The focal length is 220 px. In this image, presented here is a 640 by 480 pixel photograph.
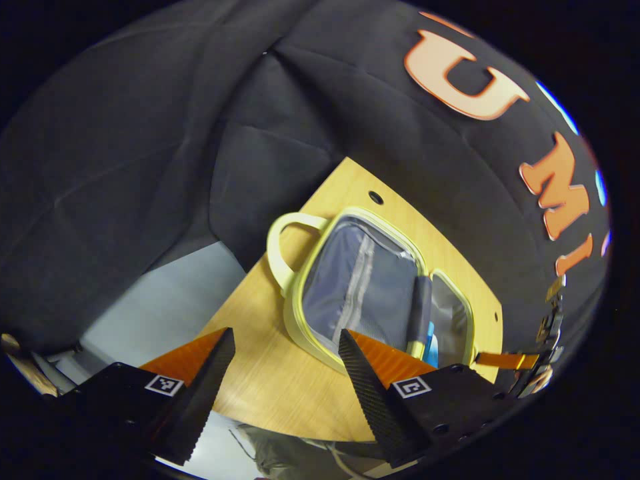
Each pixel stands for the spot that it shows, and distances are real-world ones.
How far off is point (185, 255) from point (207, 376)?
3.361ft

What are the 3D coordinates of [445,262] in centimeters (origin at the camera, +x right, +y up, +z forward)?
(45.4, -8.6, 66.7)

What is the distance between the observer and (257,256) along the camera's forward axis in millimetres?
977

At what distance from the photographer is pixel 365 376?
0.089 m

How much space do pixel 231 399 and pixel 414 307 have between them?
0.344 meters

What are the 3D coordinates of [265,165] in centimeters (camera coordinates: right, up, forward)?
(-18.5, 30.1, 68.8)

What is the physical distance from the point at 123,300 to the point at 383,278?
108.5 centimetres

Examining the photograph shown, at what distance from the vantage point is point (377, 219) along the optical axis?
0.426 metres

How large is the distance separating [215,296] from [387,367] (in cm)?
99.3

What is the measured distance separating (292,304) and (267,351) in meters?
0.077

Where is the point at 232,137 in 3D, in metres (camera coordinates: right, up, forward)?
(-0.274, 0.390, 0.583)

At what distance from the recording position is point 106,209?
1.052ft

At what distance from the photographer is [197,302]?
83.8 cm

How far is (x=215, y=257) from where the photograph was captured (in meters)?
0.987

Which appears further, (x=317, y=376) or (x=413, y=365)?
(x=317, y=376)

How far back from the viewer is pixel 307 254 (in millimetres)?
338

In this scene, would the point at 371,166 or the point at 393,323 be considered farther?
the point at 371,166

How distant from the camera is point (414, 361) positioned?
0.094m

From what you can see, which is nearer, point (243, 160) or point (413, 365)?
point (413, 365)

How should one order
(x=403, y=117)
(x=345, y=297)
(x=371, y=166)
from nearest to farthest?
(x=345, y=297), (x=403, y=117), (x=371, y=166)

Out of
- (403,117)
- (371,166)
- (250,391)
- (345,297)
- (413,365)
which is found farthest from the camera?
(371,166)

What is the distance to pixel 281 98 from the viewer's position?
527 mm

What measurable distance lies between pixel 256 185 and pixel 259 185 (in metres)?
0.013
